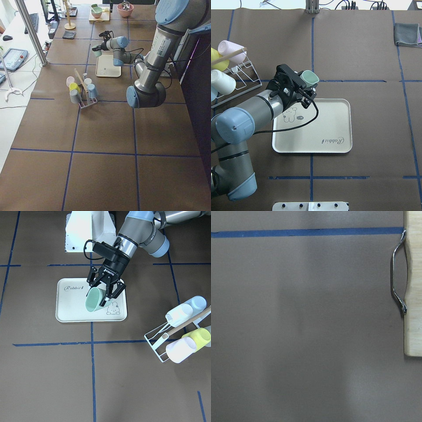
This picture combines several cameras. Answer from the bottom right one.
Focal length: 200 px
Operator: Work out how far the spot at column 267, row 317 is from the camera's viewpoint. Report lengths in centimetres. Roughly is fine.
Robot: Looks like 32 cm.
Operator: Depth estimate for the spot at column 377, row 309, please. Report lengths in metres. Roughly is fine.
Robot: Roughly 0.30 m from the viewpoint.
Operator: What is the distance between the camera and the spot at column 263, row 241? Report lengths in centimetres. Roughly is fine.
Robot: Maybe 32 cm.
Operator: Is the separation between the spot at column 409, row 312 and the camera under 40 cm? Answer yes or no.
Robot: Yes
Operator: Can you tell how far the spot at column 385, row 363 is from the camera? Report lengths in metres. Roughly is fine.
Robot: Looks like 0.30 m.
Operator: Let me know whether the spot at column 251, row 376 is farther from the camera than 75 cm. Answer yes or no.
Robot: No
